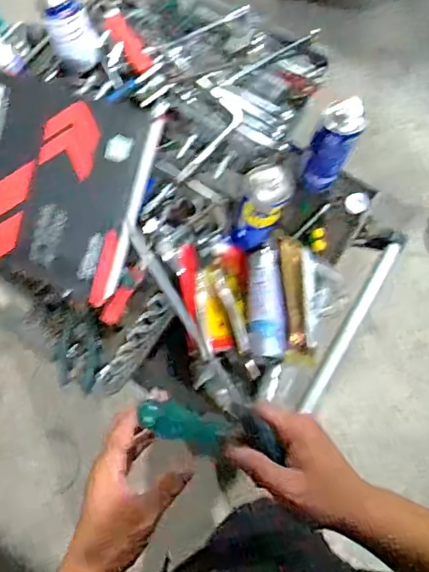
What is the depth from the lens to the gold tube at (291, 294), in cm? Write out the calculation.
Opposite edges: (288, 237), (297, 350)
Actual span across the view ≈ 16.9 cm
Span in the image = √((297 - 288)² + (350 - 237)²) = 113 px
Focal length ≈ 520 px
Depth = focal length · actual span / span in the image = 520 · 16.9 / 113 = 77.8 cm
